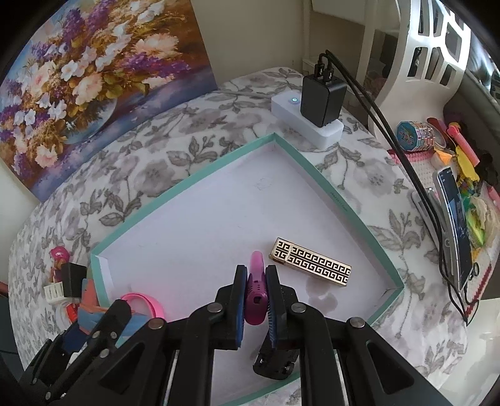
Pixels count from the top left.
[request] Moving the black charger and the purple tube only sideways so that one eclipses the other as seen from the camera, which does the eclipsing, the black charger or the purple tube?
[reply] The purple tube
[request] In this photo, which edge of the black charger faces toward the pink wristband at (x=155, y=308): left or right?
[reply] Left
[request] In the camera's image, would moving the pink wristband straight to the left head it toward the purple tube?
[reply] No
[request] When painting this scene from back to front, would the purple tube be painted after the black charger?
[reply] Yes
